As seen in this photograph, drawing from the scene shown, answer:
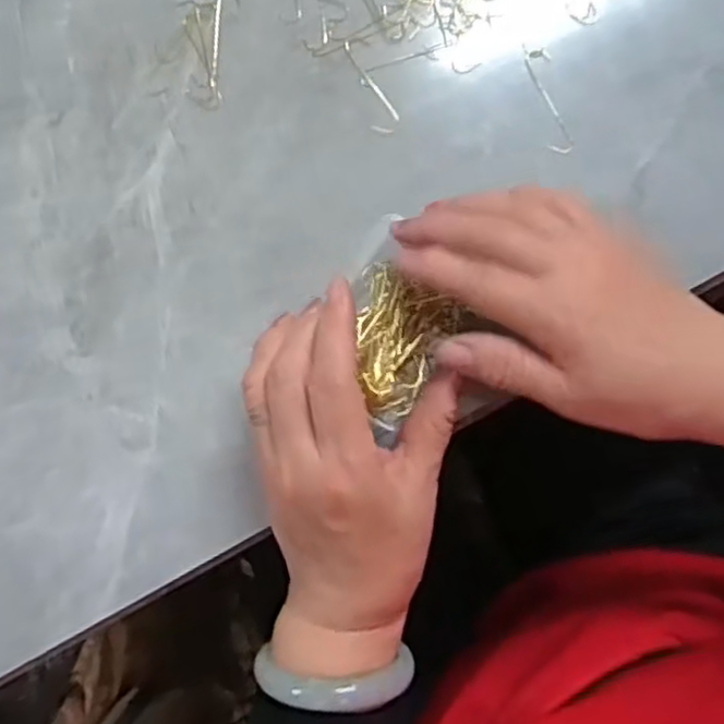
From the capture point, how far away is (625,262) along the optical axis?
1.084 ft

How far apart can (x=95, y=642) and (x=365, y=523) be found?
1.435ft

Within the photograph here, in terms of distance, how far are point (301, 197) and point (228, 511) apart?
0.514 ft

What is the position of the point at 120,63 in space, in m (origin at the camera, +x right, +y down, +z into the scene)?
(-0.139, -0.172, 0.401)

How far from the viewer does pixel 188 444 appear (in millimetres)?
377

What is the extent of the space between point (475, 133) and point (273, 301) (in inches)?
5.50

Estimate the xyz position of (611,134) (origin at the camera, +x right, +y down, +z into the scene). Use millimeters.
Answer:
(133, -124, 389)

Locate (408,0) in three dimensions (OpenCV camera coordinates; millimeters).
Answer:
(26, -210, 400)

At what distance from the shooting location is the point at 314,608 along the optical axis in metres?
0.35

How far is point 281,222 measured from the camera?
1.272ft

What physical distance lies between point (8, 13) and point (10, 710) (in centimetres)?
54.6

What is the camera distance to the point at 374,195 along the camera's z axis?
1.269ft

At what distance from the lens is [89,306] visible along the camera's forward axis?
386 mm

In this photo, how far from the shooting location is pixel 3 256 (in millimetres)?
390

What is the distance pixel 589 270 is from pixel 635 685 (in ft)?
0.55

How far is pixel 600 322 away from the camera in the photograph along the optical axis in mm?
313

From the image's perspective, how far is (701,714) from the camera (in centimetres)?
29.7
